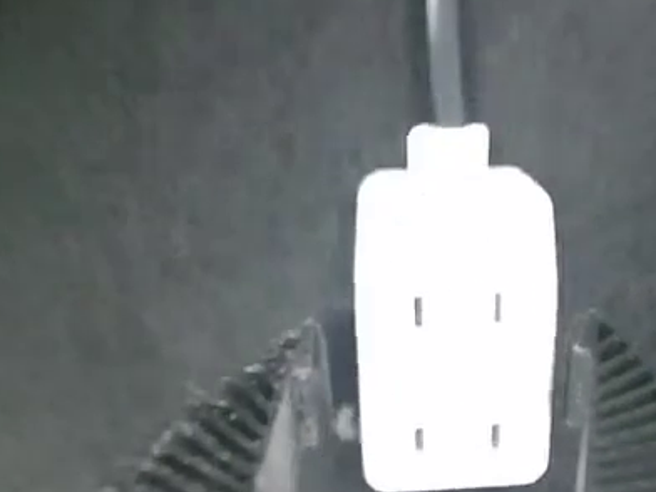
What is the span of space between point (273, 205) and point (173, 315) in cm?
2.5

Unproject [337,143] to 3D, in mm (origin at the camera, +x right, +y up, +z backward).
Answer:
(1, 16, -118)

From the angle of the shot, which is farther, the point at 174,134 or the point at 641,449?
the point at 174,134

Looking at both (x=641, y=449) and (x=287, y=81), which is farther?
(x=287, y=81)

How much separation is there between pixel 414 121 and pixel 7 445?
0.285 feet

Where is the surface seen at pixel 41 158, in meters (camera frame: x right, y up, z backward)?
(-0.043, 0.013, -0.118)

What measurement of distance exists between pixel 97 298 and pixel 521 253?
67mm

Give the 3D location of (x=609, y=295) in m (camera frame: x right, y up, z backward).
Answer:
(0.048, -0.009, -0.127)

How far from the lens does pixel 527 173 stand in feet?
0.39

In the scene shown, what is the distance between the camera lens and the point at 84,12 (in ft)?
0.36

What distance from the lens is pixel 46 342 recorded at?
0.418 ft

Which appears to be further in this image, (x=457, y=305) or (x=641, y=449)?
(x=457, y=305)

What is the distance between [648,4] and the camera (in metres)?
0.11

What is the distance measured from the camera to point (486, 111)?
0.384 feet

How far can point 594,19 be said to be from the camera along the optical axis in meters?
0.11

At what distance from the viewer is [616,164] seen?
120 mm

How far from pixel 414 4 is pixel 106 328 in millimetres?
71

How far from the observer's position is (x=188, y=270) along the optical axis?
0.407ft

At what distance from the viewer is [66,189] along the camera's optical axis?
0.392ft

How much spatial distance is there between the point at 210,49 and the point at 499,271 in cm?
5.4

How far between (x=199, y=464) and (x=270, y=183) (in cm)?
4.4
